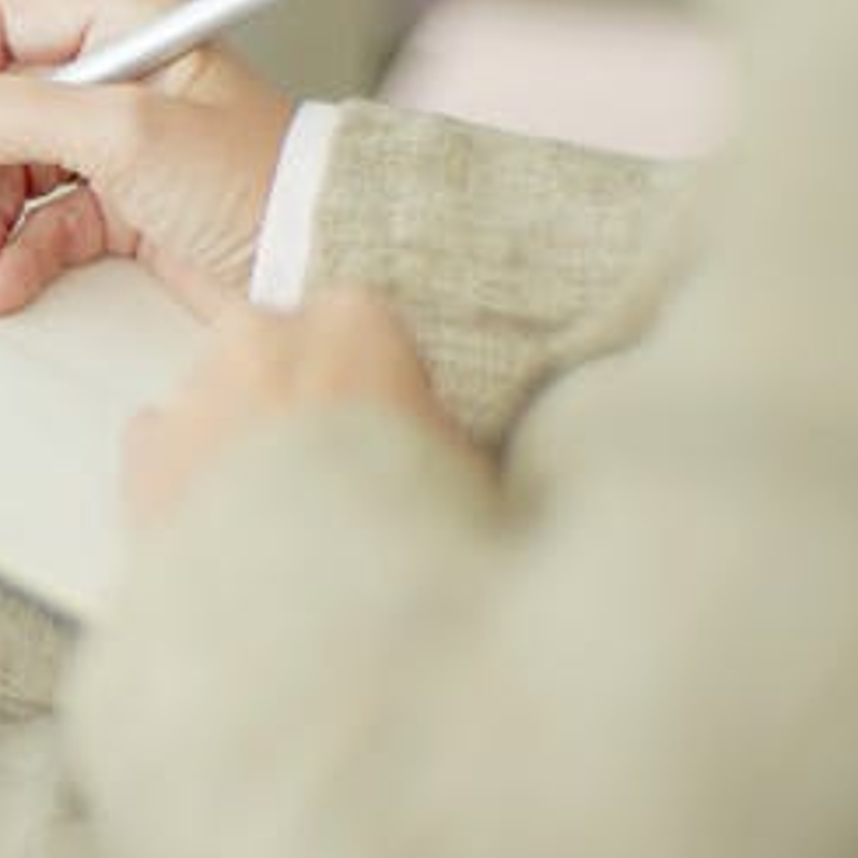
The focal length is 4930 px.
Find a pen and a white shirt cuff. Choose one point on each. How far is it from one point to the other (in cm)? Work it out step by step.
Pen: at (134, 50), depth ≈ 135.5 cm
White shirt cuff: at (292, 208), depth ≈ 133.5 cm
Offset across the image ≈ 6.0 cm
Depth offset = 135.5 − 133.5 = 2.0 cm
Distance = √(offset across the image² + depth offset²) = √(6.0² + 2.0²) = 6.3 cm
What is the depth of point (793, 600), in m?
1.040
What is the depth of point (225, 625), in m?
1.096
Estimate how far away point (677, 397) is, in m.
1.076
